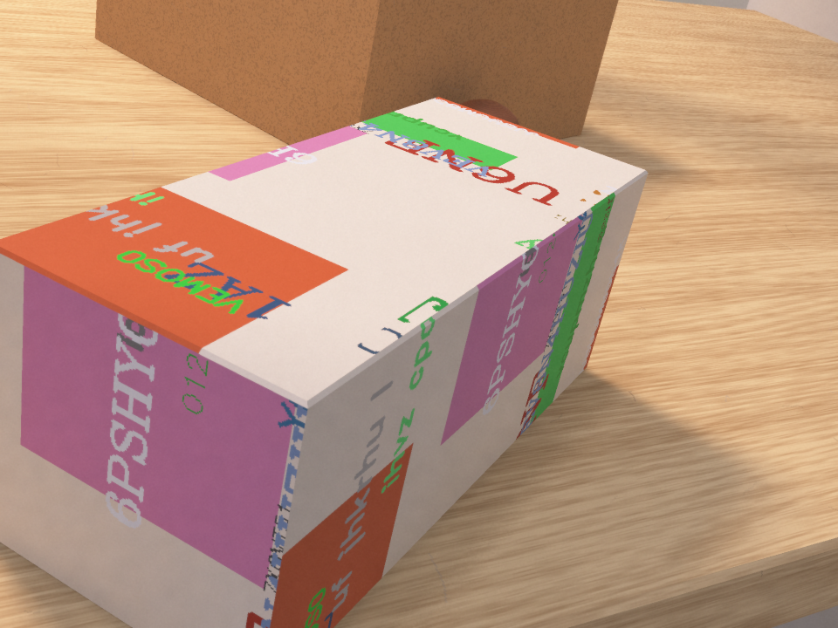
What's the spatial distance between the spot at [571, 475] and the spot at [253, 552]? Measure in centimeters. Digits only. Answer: 12.7
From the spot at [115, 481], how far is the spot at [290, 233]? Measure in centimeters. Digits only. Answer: 6.3
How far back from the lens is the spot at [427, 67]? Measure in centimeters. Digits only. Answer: 46.1
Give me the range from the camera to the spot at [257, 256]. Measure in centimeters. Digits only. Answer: 21.0
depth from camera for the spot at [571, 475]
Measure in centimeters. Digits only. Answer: 29.0
